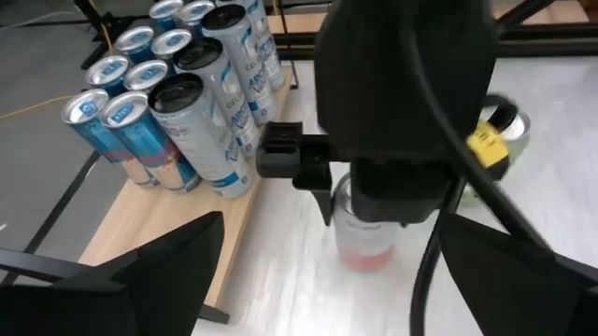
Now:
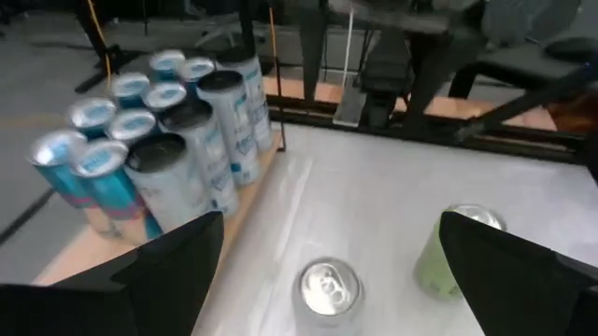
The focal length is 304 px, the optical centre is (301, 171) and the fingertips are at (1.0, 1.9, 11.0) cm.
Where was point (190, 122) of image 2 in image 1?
[202, 60]
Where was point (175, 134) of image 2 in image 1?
[190, 73]
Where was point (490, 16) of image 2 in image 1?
out of view
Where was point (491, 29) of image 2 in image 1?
out of view
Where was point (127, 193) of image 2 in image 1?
[156, 140]
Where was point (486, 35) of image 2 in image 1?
out of view
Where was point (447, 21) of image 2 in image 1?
out of view
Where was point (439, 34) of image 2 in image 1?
out of view
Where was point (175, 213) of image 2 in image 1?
[204, 151]
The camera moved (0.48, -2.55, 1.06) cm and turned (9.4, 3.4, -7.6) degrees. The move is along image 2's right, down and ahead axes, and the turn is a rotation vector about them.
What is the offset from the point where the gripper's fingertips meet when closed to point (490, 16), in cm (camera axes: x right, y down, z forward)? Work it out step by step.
In image 1: out of view, so can't triangulate
Estimated depth ≈ 18.8 cm
Right of the camera ≈ 11.8 cm
Down from the camera ≈ -9.7 cm
From the fingertips = (right, down, depth) - fingertips = (11.8, -9.7, 18.8) - (1.0, 1.9, 11.0) = (10.8, -11.6, 7.8) cm
Between the fingers? no
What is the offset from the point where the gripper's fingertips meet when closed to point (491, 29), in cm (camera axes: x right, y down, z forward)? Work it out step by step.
In image 1: out of view, so can't triangulate
Estimated depth ≈ 19.1 cm
Right of the camera ≈ 12.1 cm
Down from the camera ≈ -9.1 cm
From the fingertips = (right, down, depth) - fingertips = (12.1, -9.1, 19.1) - (1.0, 1.9, 11.0) = (11.1, -11.0, 8.1) cm
Between the fingers? no
